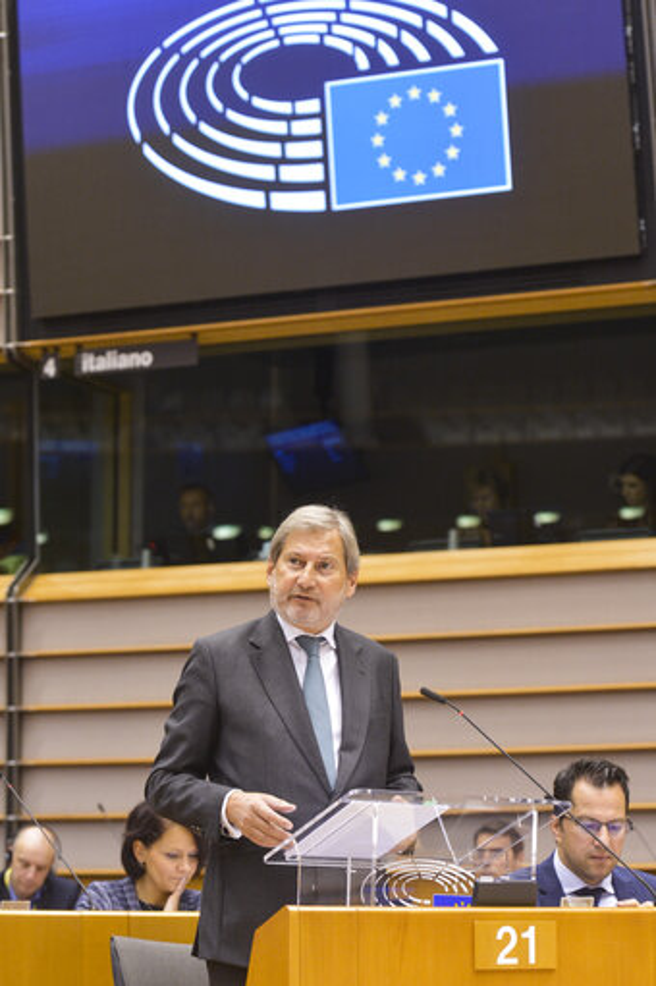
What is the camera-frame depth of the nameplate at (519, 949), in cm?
490.3
